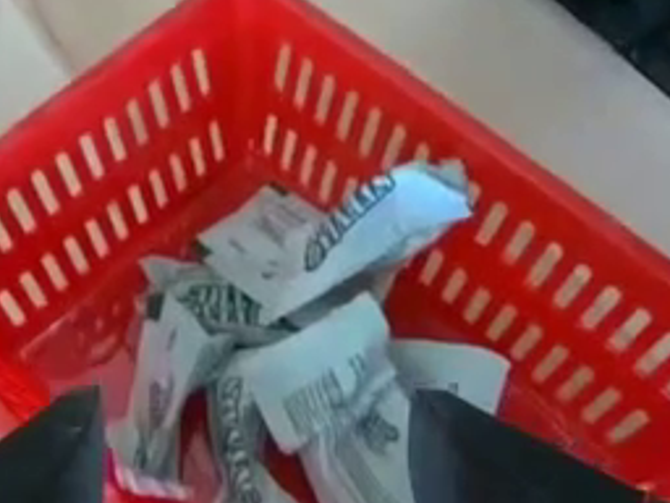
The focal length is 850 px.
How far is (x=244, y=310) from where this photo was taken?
206 mm

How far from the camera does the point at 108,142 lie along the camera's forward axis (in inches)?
7.62

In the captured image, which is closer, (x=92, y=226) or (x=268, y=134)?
(x=92, y=226)

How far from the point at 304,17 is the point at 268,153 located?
49 millimetres

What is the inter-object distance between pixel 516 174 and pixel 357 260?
0.125ft

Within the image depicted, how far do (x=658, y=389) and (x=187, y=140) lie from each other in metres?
0.121

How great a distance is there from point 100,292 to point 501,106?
128 mm

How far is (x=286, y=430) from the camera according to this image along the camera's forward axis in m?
0.185

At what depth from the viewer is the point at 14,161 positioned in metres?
0.174

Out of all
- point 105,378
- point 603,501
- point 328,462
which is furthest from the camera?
point 105,378

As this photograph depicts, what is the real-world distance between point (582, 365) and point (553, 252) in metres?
0.030

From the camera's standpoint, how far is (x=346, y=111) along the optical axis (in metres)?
0.204

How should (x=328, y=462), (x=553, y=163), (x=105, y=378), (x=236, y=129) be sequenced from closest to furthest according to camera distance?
(x=328, y=462) → (x=105, y=378) → (x=236, y=129) → (x=553, y=163)

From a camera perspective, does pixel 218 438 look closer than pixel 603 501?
No

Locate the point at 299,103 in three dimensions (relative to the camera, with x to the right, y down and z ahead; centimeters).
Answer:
(-1.0, -3.6, 21.3)

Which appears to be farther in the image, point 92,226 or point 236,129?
point 236,129

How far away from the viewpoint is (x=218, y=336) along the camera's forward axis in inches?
7.77

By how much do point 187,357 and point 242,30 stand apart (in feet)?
0.262

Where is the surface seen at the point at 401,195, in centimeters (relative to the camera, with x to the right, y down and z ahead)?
(1.3, -1.2, 18.4)

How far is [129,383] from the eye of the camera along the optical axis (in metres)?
0.204

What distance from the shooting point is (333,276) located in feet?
0.636

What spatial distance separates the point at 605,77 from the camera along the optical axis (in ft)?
0.879

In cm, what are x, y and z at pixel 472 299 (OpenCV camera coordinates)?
(3.1, 1.2, 21.0)
